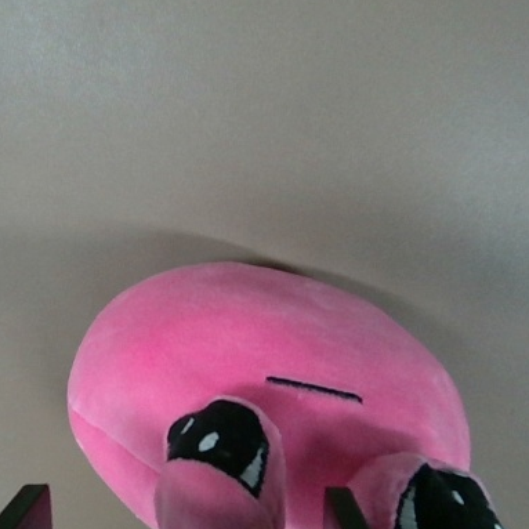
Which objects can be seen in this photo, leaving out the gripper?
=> A pink plush toy
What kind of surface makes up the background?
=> A plain, smooth greyish-beige surface
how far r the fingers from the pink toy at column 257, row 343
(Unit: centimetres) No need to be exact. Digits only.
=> 6
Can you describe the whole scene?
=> A pink plush toy with bulging black-and-white eyes and a short dark line stitched on it lies on a plain greyish surface. The tips of a gripper show at the bottom edge of the photo, and the rest of the surface is empty.
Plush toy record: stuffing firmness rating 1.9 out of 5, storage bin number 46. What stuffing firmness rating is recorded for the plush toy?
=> 1.9 out of 5
